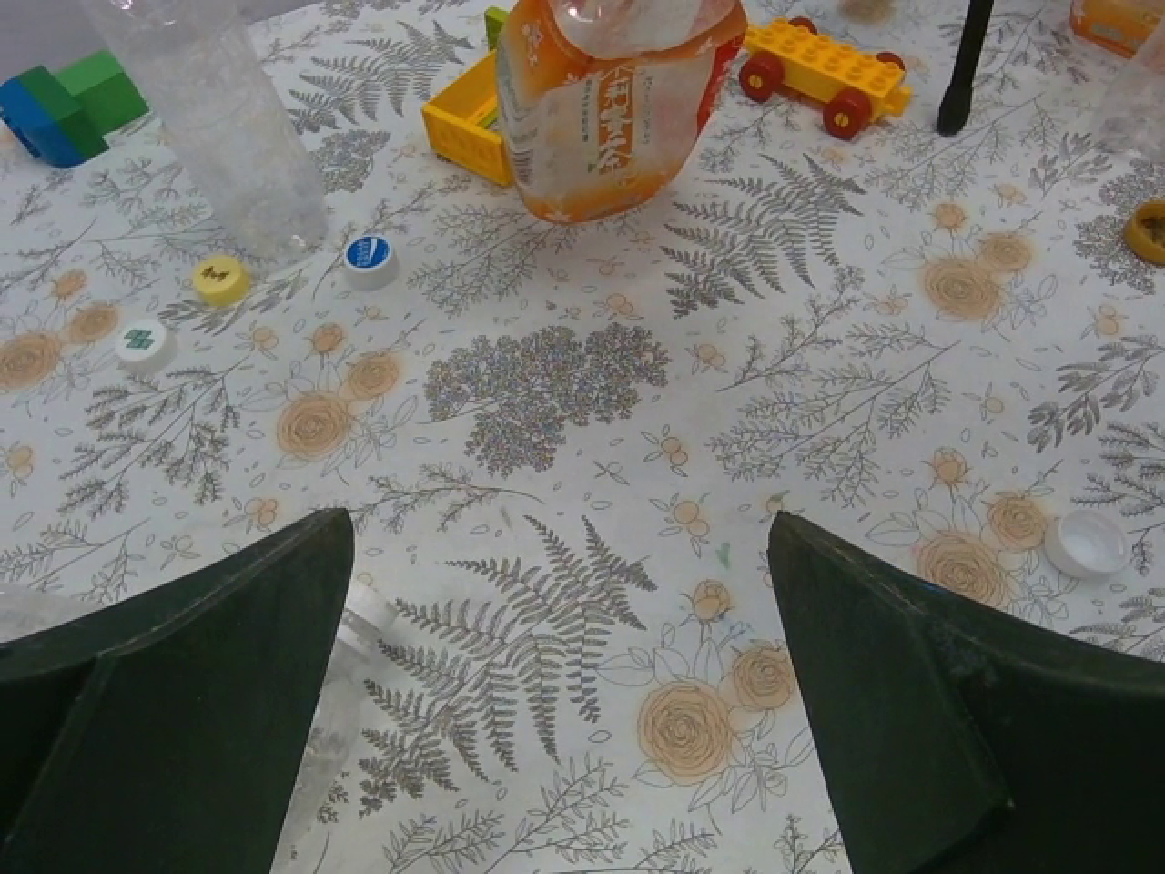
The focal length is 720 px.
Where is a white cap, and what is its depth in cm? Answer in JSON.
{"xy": [148, 345], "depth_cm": 39.2}
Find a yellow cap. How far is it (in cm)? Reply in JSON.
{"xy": [221, 277], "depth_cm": 41.4}
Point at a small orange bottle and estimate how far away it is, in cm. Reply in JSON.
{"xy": [608, 82], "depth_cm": 33.4}
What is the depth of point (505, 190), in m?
0.45
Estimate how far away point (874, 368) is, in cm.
37.9
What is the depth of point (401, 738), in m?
0.30
